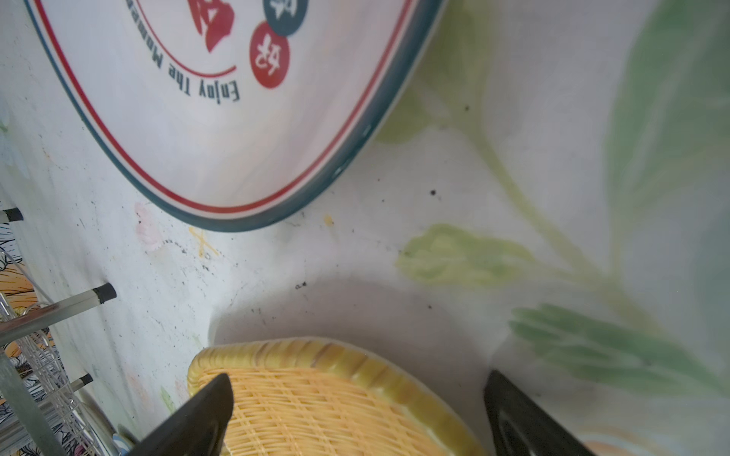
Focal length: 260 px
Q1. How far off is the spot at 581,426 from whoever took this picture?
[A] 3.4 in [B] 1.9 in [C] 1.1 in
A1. [A] 3.4 in

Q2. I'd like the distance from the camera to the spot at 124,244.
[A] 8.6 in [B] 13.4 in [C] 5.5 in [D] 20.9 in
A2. [A] 8.6 in

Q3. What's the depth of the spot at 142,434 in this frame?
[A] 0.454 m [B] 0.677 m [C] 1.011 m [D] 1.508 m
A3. [A] 0.454 m

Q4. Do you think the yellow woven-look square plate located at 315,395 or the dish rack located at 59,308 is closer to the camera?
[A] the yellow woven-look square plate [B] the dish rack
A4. [A] the yellow woven-look square plate

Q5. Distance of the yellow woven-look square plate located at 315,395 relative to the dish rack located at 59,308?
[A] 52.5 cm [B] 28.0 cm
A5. [B] 28.0 cm

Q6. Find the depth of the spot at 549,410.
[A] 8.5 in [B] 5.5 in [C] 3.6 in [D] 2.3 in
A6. [C] 3.6 in

